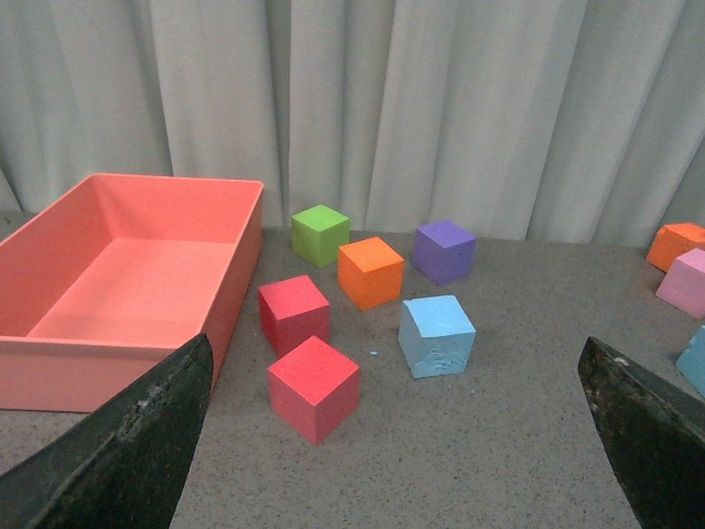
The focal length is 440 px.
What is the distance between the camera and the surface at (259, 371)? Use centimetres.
45.9 centimetres or so.
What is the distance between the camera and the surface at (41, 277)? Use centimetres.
50.4 centimetres or so.
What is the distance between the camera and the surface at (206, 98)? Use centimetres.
61.3 centimetres or so.
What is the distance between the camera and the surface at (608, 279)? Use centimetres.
64.8 centimetres or so.
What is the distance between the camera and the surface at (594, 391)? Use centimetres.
9.3 centimetres or so.
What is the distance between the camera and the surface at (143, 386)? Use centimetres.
7.8 centimetres or so.
